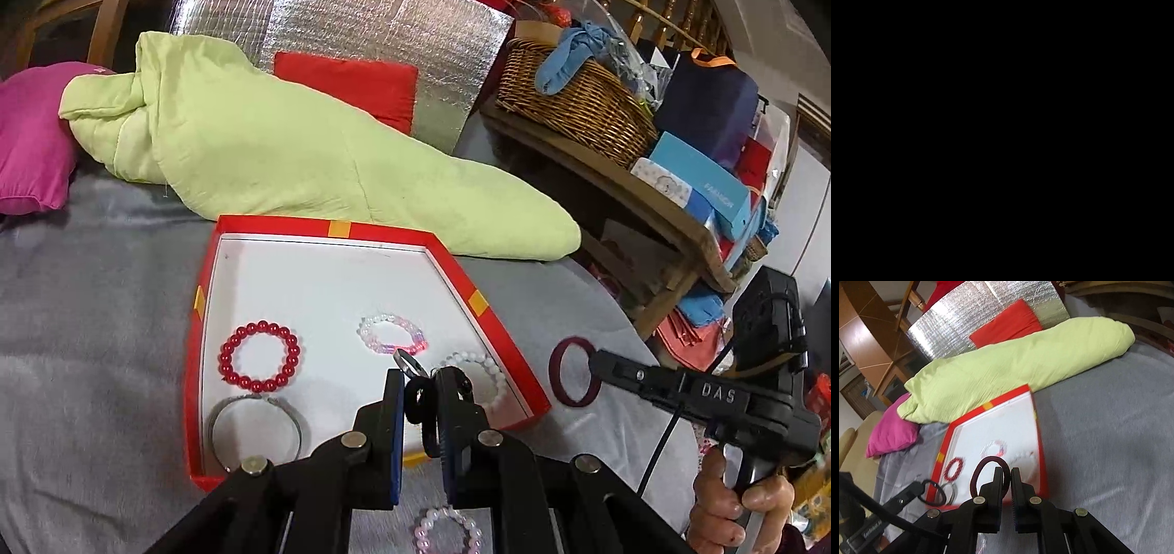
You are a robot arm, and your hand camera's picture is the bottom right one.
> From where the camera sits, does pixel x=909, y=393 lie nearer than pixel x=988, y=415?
No.
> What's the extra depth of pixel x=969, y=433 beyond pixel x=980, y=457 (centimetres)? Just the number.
9.3
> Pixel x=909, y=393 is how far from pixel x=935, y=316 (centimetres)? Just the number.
54.8
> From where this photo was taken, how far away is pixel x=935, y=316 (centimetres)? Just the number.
74.2
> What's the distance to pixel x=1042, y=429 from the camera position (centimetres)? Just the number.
26.9
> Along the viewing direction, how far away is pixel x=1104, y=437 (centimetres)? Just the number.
18.9
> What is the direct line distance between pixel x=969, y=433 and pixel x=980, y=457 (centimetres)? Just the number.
11.2
